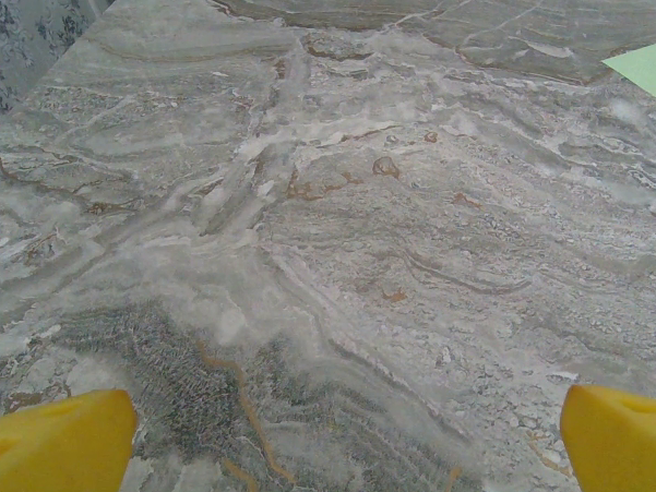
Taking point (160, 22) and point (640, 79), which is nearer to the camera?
point (640, 79)

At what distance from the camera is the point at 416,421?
0.143m

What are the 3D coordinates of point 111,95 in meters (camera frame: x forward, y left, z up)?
(0.273, 0.137, 0.095)

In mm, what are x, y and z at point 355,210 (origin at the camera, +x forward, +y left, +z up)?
(202, -13, 17)

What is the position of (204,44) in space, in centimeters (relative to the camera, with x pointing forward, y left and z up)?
(30.5, 8.7, 14.3)

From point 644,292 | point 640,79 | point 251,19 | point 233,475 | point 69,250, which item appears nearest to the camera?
point 233,475

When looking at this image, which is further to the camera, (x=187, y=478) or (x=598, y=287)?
(x=598, y=287)

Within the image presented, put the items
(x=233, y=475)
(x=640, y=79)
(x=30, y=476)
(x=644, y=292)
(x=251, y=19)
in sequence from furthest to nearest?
(x=251, y=19) → (x=640, y=79) → (x=644, y=292) → (x=233, y=475) → (x=30, y=476)

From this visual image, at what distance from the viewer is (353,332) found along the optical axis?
0.540 feet

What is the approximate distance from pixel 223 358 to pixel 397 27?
10.16 inches

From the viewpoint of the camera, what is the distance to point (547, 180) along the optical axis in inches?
8.06

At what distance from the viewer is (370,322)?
0.546 feet

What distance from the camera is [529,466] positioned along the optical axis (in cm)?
13.2

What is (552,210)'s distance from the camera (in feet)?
0.636

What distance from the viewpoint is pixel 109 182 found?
224mm

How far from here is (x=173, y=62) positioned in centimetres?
29.2

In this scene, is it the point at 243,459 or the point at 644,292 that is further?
the point at 644,292

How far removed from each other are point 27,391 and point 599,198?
0.253 metres

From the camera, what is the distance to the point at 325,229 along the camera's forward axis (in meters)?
0.196

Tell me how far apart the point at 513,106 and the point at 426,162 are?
71mm

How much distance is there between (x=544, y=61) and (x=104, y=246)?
274 millimetres

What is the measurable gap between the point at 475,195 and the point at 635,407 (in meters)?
0.138

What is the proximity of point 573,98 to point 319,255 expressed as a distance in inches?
7.03
